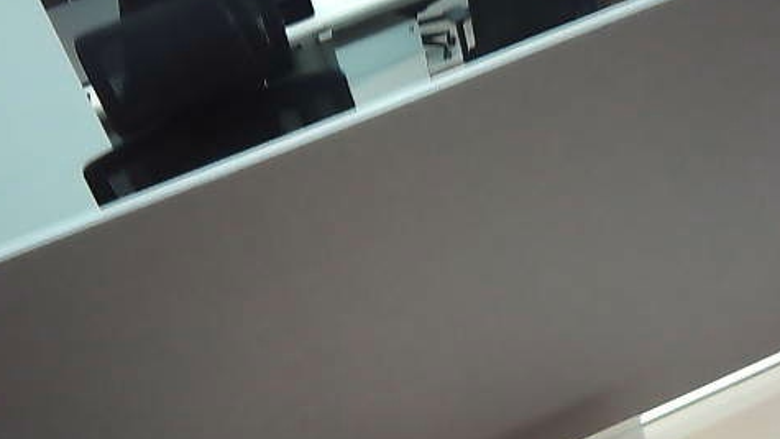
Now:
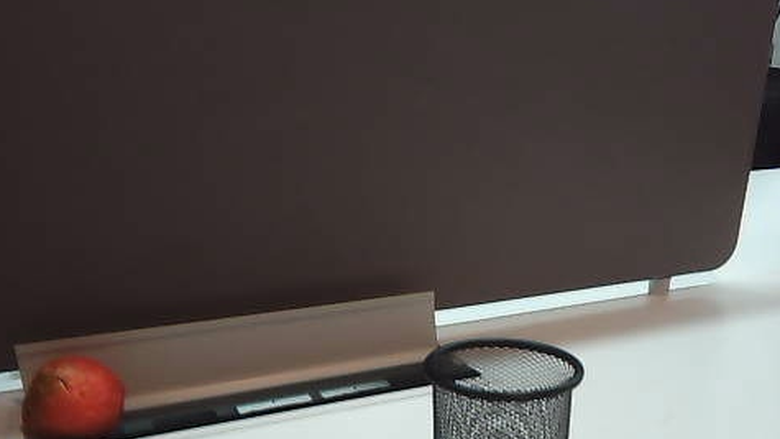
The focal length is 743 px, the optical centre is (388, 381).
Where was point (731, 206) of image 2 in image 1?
out of view
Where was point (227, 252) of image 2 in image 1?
out of view
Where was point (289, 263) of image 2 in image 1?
[473, 425]
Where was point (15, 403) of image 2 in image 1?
out of view
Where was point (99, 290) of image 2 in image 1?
out of view
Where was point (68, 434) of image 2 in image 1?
out of view
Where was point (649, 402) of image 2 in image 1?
out of view
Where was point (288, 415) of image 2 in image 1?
out of view
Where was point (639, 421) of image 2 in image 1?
out of view
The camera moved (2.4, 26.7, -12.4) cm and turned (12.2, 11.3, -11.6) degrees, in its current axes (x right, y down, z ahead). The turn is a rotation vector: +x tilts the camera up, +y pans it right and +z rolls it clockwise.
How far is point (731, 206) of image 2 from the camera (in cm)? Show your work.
Same point in image 1: out of view, so can't triangulate
Depth by eye ≈ 86.6 cm
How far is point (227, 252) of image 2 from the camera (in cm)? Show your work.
Same point in image 1: out of view, so can't triangulate
Depth by eye ≈ 66.0 cm
